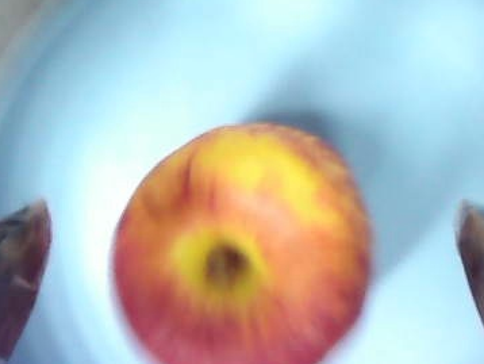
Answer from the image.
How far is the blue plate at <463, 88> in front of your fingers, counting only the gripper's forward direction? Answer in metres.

0.074

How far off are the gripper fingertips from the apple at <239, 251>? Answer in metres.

0.009

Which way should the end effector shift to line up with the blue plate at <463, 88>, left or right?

right

